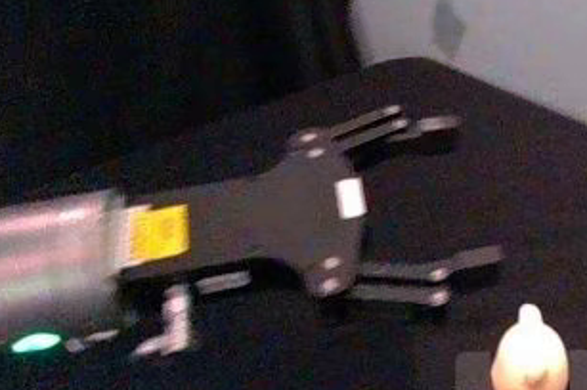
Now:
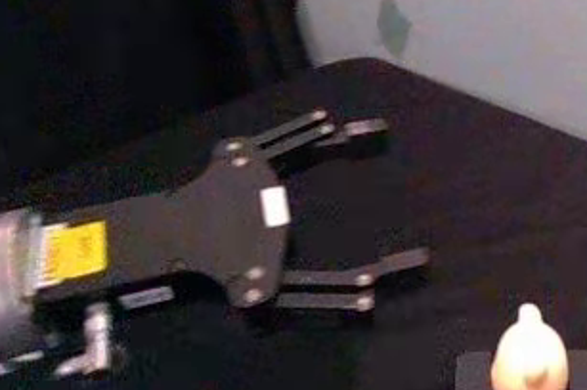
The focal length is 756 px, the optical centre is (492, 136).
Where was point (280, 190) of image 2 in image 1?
[355, 182]
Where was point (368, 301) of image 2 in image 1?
[442, 296]
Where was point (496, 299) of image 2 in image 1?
[560, 301]
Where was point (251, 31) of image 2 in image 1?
[307, 29]
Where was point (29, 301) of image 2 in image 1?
[114, 279]
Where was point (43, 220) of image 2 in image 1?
[127, 201]
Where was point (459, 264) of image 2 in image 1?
[518, 267]
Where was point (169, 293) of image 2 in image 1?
[246, 279]
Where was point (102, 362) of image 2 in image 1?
[181, 344]
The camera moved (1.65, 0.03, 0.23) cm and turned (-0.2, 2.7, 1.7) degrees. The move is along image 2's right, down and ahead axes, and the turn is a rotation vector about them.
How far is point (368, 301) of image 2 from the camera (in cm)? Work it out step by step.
Match in image 1: (442, 296)
Lens distortion: small
Without the rotation = (442, 296) rotated by (0.2, -2.7, -1.7) degrees = (411, 296)
Parallax in x = 411 - 368 = 43 px
Pixels from centre = 411 - 492 = -81 px
Depth = (focal length * move right - pixels from centre * move ahead) / parallax = (756 * 1.65 - (-81) * 0.23) / 43 = (1247.4 - (-18.63)) / 43 = 1266.03 / 43 = 29.4 cm
